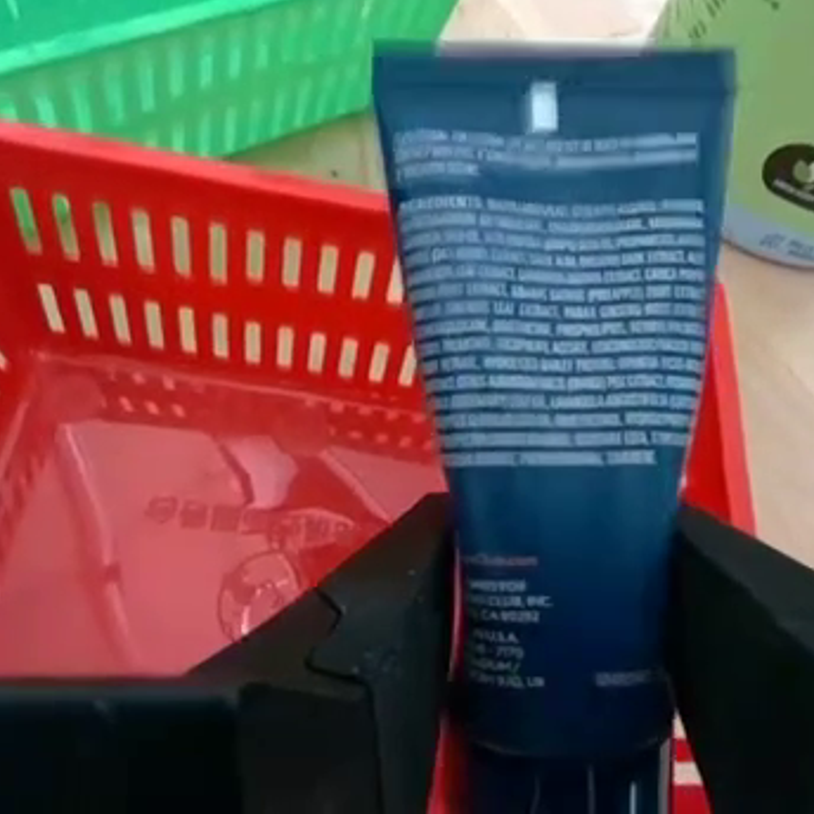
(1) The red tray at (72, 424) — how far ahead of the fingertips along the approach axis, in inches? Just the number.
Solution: 1.9
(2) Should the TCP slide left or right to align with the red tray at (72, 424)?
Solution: left
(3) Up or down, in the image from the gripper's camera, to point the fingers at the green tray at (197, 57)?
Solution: up
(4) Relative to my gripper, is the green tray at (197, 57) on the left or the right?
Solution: left
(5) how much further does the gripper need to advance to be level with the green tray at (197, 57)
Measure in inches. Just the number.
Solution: 3.0
